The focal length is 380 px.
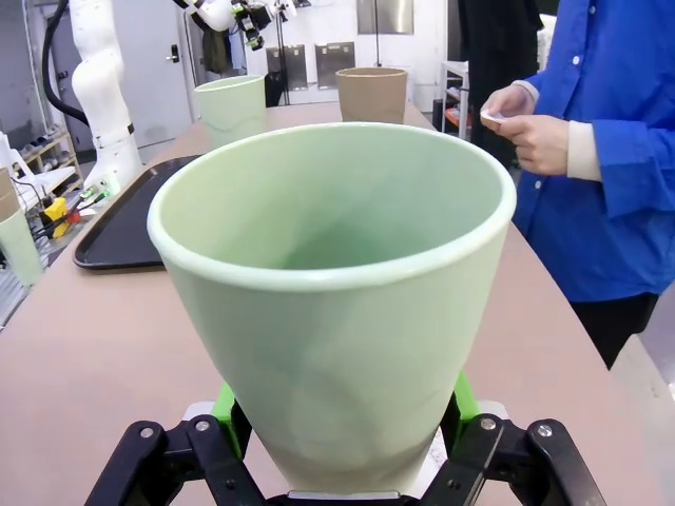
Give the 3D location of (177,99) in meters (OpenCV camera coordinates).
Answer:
(-1.800, -1.831, 3.753)

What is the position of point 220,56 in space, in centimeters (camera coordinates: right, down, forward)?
(-118.8, -208.6, 334.6)

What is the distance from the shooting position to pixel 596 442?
0.639 ft

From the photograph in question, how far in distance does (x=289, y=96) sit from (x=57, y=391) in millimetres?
4153

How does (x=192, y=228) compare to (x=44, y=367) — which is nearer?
(x=192, y=228)

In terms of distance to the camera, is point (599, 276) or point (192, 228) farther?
point (599, 276)

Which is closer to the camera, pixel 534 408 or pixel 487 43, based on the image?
pixel 534 408

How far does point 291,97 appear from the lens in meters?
3.919

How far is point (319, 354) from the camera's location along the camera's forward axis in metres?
0.063

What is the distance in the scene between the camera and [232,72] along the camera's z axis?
3.636 meters

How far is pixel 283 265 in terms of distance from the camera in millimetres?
127

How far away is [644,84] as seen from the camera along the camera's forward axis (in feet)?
1.052

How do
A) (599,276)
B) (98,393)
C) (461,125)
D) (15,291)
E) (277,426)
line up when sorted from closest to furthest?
(277,426) < (98,393) < (599,276) < (15,291) < (461,125)

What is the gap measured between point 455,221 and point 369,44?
4.238 m

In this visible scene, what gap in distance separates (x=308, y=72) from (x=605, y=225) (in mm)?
3961

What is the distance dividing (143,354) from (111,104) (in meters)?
0.750

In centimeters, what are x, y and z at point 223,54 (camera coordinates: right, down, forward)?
(-116.5, -210.5, 333.9)

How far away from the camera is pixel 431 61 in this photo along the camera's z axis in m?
3.775

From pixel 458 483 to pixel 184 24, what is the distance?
4.453 metres

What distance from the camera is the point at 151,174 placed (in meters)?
0.614

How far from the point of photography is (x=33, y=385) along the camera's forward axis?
25.3cm

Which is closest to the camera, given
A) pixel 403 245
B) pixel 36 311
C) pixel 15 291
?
pixel 403 245

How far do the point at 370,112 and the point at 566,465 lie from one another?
1.344 ft
